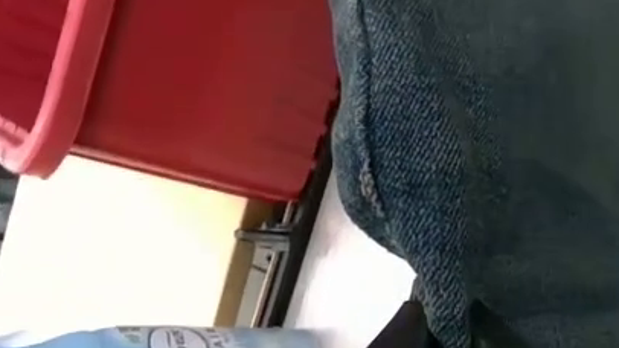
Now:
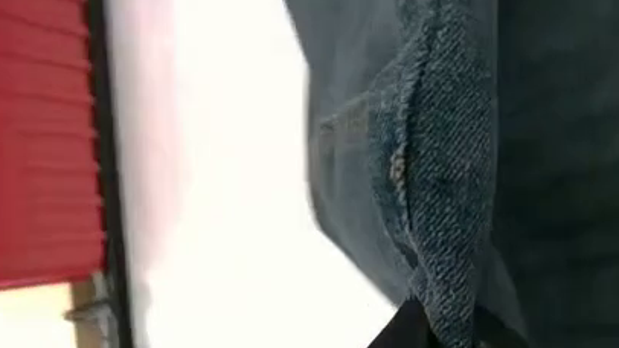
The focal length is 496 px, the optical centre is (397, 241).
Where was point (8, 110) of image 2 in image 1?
[281, 7]
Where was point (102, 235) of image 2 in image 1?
[312, 166]
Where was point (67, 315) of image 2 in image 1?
[237, 232]
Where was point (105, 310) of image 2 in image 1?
[284, 244]
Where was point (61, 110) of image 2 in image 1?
[322, 24]
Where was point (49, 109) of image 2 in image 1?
[313, 19]
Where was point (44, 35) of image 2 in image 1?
out of view
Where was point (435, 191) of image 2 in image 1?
moved
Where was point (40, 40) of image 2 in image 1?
out of view
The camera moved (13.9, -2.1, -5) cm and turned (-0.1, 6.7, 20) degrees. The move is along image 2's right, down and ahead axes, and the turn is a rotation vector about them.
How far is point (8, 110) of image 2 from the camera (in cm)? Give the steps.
Match in image 1: (281, 7)
Lens distortion: too large to triangulate
Depth by eye ~ 40.8 cm
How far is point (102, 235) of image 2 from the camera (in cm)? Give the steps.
Match in image 1: (312, 166)
Lens distortion: small
Corrected for the turn = (312, 166) rotated by (0.1, -6.7, -20) degrees = (230, 208)
Disparity in x = 230 - 102 = 128 px
Pixels from centre = 230 - 397 = -167 px
Depth = (focal length * move right - pixels from centre * move ahead) / disparity = (496 * 13.9 - (-167) * (-5)) / 128 = (6894.4 - 835) / 128 = 6059.4 / 128 = 47.3 cm
